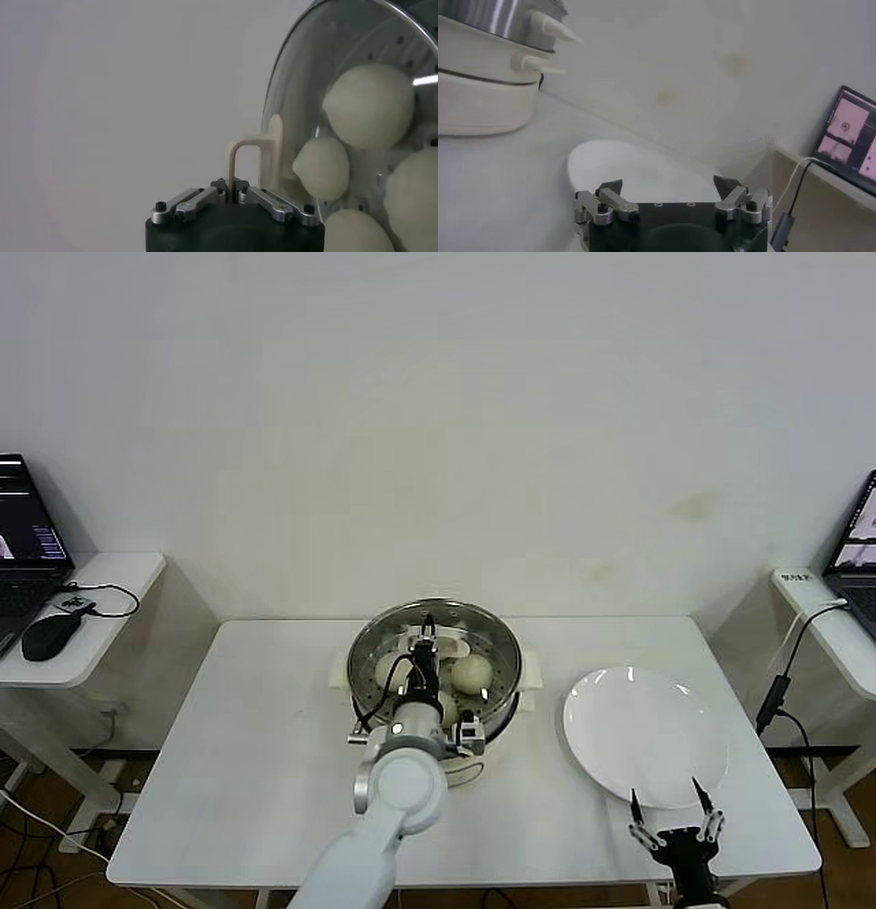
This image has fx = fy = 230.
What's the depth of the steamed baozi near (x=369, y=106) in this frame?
18.1 cm
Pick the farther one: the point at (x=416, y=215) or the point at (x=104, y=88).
The point at (x=104, y=88)
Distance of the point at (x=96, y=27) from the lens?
46.0 cm
